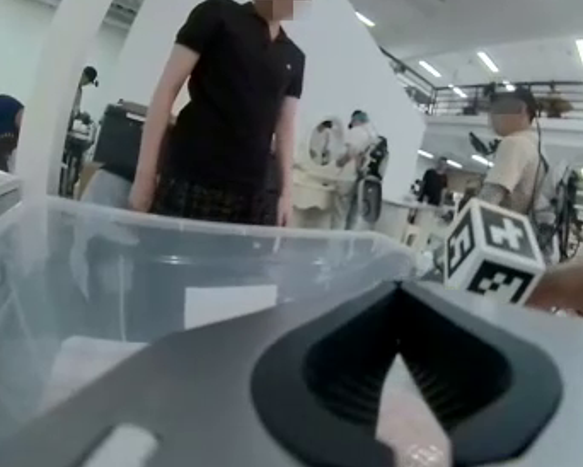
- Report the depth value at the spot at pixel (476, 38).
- Estimated at 392.6cm.
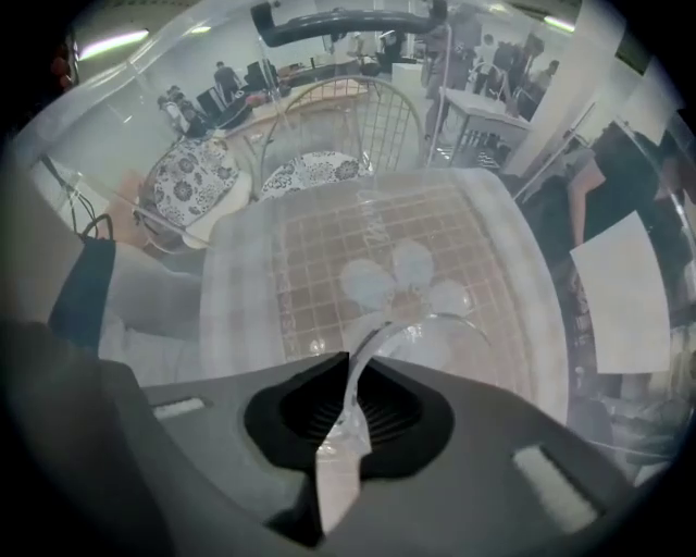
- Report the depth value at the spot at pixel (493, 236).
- Estimated at 22.3cm.
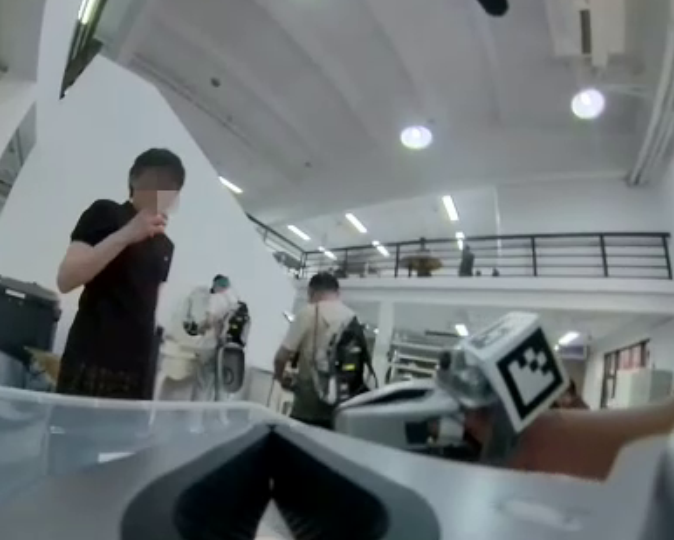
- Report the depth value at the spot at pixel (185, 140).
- Estimated at 272.8cm.
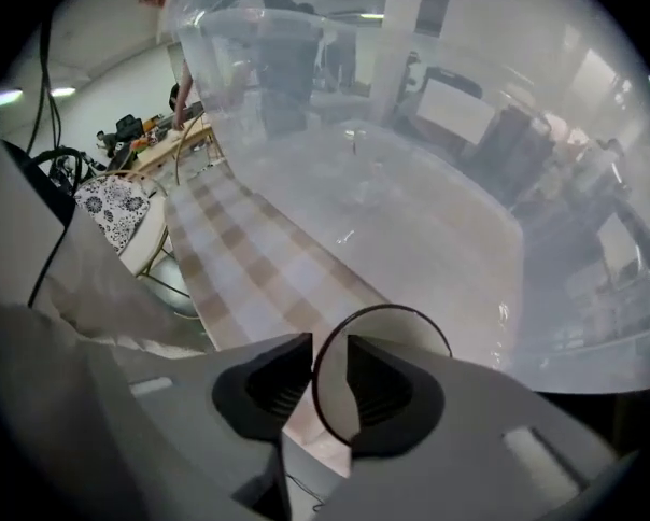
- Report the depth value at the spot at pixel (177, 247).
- Estimated at 19.7cm.
